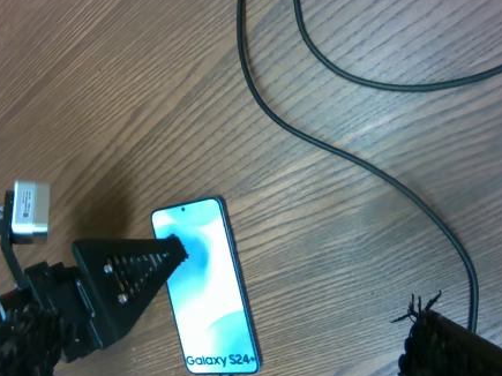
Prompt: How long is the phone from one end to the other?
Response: 0.158 m

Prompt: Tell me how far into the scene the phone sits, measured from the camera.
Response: 0.339 m

